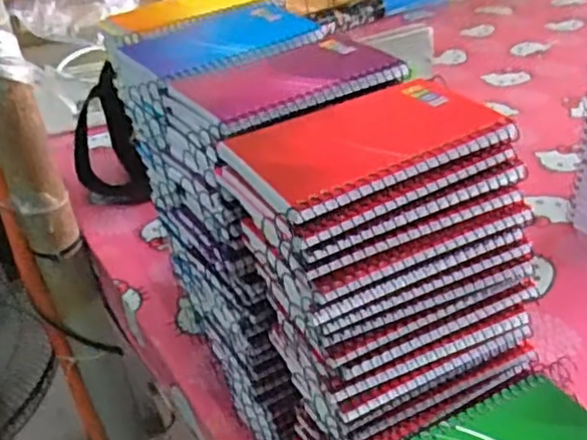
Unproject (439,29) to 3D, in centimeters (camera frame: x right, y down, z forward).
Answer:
(29.3, -37.3, 137.9)

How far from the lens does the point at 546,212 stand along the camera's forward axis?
801mm

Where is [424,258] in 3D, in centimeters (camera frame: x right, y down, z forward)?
(6.8, 2.0, 34.4)

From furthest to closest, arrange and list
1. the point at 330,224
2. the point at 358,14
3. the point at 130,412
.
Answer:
the point at 358,14
the point at 130,412
the point at 330,224

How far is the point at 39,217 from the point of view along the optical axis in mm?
785

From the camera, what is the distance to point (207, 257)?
0.465 meters

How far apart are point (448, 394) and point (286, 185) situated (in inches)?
6.65

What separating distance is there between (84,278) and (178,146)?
0.454 metres

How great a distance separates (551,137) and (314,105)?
2.097 feet

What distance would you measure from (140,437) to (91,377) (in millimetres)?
165

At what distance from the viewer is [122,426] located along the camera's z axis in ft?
3.256

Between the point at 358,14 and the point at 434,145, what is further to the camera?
the point at 358,14

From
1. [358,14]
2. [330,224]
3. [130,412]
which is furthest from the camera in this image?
[358,14]

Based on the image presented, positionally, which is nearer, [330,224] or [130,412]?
[330,224]

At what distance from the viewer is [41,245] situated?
806 millimetres

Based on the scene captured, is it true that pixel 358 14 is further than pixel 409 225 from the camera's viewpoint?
Yes

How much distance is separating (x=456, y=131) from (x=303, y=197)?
93mm

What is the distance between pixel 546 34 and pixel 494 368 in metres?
1.044

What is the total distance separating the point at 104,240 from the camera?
831 mm

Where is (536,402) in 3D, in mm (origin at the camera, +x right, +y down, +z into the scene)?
(136, 103, 366)

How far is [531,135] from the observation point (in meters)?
0.966

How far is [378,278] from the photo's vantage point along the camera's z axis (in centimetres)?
33.5

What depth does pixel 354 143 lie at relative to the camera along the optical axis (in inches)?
13.49
